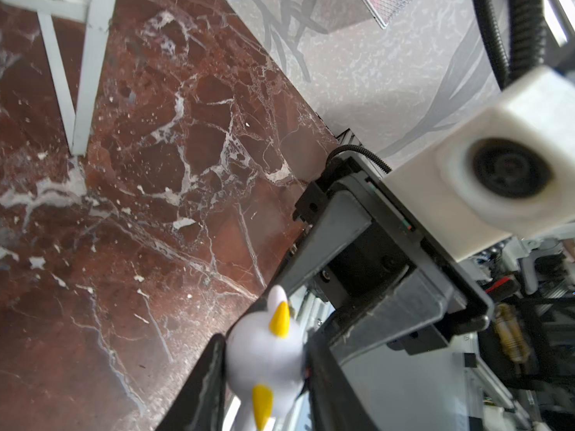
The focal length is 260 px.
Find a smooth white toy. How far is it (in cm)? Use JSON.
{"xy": [264, 360], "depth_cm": 7.9}
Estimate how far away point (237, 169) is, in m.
0.391
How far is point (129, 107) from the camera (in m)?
0.319
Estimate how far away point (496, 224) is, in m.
0.090
